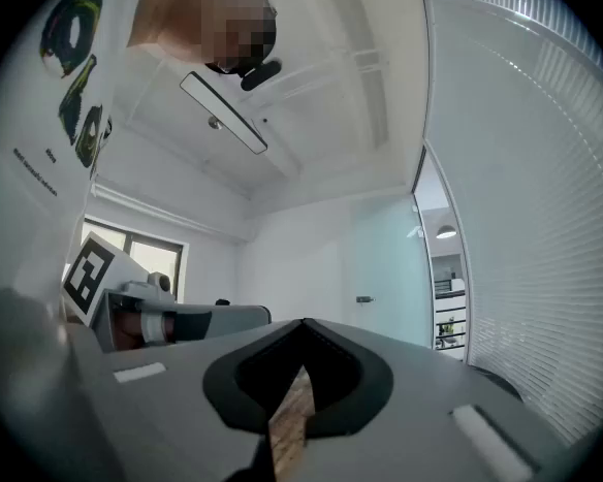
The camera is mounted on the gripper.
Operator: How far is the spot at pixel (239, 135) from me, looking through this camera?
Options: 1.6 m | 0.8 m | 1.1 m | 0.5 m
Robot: 1.6 m
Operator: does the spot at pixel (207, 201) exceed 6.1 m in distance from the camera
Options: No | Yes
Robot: No
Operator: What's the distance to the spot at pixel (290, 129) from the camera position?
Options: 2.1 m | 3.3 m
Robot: 2.1 m
